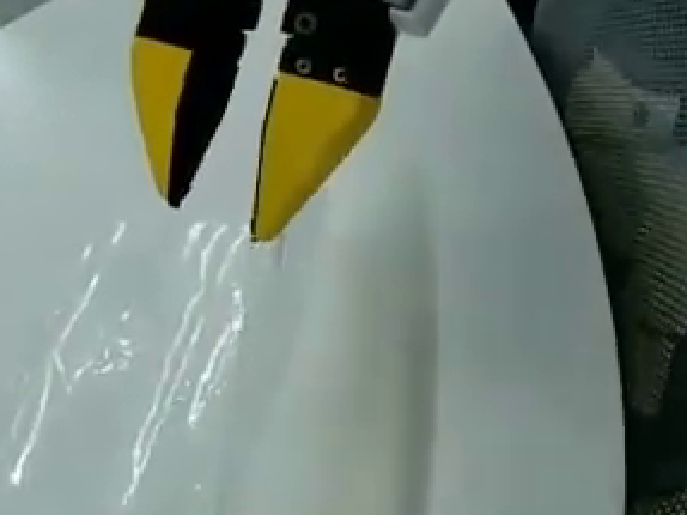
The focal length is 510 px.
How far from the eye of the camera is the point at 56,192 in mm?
345

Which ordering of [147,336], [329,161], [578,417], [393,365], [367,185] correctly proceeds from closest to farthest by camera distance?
1. [329,161]
2. [578,417]
3. [393,365]
4. [147,336]
5. [367,185]

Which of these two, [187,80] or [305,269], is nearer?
[187,80]

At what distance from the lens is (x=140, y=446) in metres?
0.206

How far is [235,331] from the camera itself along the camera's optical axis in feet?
0.763

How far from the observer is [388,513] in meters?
0.171

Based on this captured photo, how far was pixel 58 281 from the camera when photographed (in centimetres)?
28.5

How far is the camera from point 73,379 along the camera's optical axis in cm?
23.6

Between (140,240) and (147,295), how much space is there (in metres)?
0.044

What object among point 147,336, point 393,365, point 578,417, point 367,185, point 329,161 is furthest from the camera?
point 367,185

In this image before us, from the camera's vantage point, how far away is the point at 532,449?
0.174m

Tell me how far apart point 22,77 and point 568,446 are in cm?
69.8

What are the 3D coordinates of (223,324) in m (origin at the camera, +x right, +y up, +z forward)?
(-0.057, -0.032, 0.237)

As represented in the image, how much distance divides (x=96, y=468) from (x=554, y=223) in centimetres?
24.6

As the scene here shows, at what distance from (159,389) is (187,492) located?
5.5 cm

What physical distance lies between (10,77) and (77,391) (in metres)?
0.567

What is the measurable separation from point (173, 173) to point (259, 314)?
10.8cm

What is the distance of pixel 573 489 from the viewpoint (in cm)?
16.0

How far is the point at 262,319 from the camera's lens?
0.766 feet

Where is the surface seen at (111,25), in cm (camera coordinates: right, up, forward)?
(-27.1, 30.4, 54.5)

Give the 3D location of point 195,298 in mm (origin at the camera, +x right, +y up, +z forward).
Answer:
(-76, -21, 251)

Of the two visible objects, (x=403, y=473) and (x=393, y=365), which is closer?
(x=403, y=473)

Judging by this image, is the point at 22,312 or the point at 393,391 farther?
the point at 22,312
